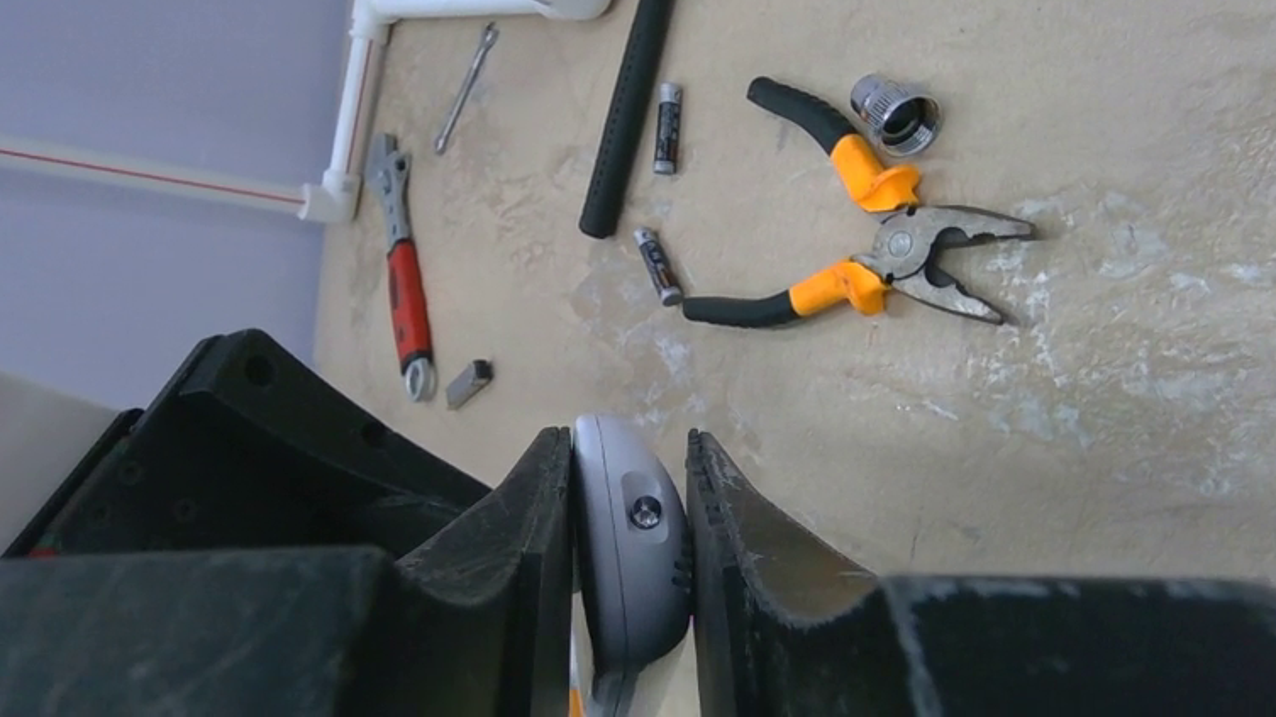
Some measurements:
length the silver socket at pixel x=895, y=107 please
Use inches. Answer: Roughly 1.2 in
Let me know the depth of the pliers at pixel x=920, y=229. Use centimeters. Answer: Roughly 23.7 cm
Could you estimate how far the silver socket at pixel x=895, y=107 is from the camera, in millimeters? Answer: Roughly 235 mm
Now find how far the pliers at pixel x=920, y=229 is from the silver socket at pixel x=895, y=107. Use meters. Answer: Roughly 0.040 m
